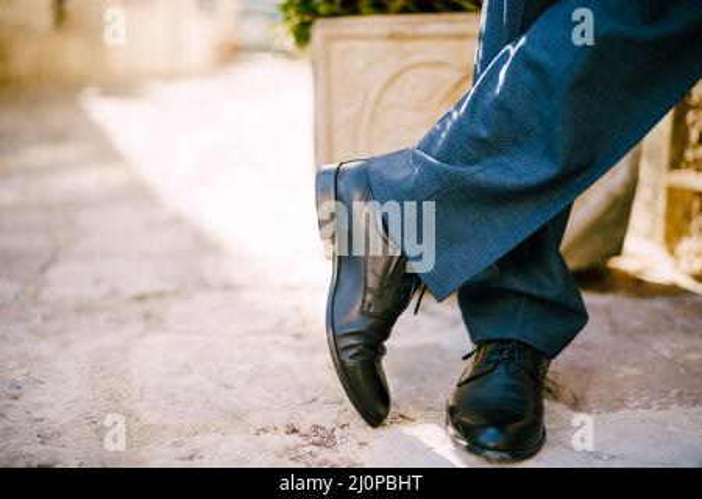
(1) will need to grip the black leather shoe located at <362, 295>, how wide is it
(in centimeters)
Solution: approx. 9 cm
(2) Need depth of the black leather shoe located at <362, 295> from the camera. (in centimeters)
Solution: approx. 112 cm
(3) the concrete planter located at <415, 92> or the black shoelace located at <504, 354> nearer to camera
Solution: the black shoelace
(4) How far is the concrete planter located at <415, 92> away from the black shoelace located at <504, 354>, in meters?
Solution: approx. 0.54 m
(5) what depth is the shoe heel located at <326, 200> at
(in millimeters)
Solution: approx. 1136 mm
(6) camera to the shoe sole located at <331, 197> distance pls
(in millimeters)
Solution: approx. 1133 mm
